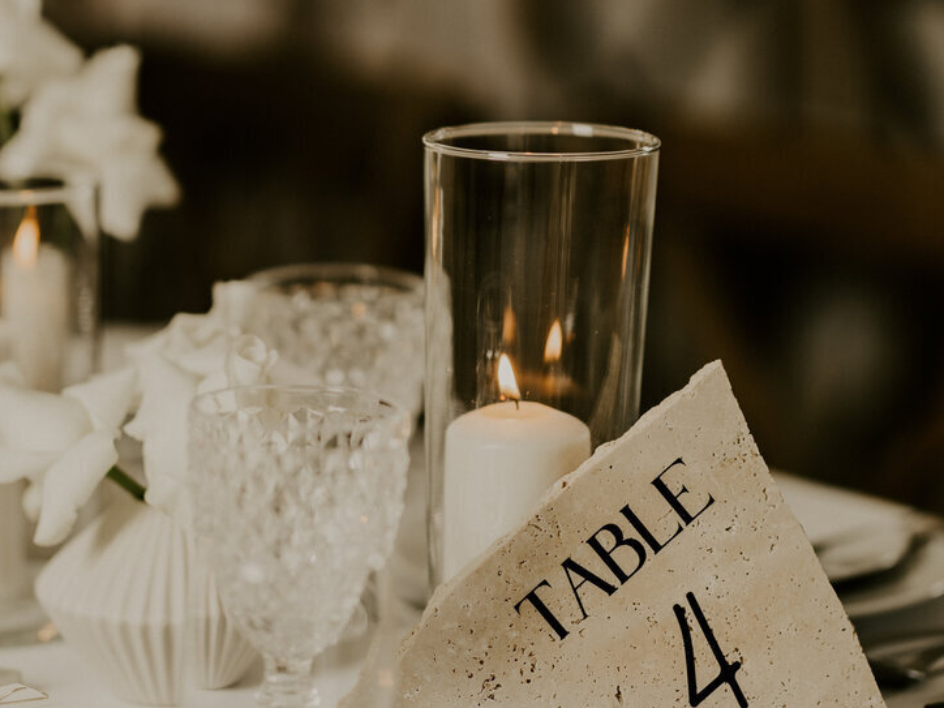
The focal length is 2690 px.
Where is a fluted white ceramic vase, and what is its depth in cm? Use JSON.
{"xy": [141, 605], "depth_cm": 99.9}
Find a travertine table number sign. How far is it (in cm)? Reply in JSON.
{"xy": [639, 612], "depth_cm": 97.4}
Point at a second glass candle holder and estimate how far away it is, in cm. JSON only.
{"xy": [527, 316], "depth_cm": 104.0}
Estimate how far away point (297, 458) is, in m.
0.894
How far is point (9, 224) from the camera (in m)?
1.150
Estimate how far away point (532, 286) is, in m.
1.039
